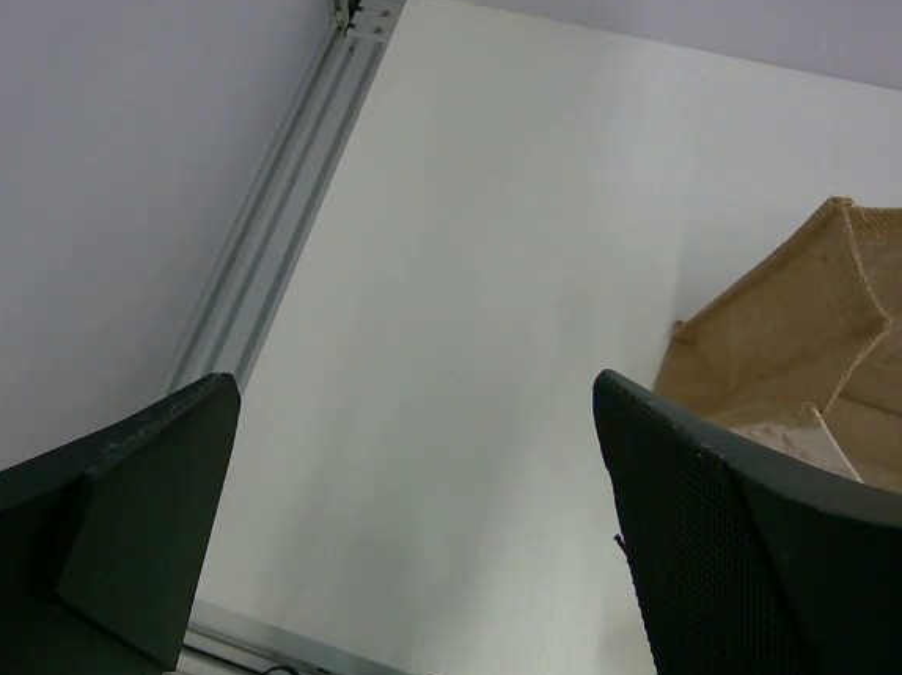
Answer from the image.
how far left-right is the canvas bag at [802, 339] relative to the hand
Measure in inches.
Right by 9.5 in

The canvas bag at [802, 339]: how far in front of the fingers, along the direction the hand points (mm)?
Around 147 mm

